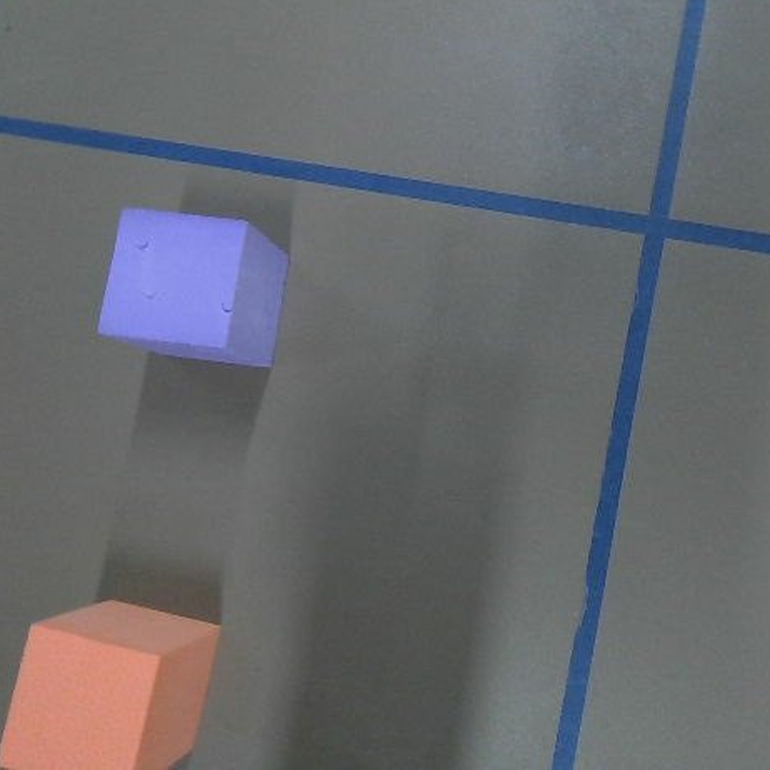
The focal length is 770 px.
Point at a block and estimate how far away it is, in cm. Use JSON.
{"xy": [110, 694], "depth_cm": 32.3}
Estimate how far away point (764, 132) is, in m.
0.398
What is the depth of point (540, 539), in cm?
37.9
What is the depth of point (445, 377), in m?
0.393
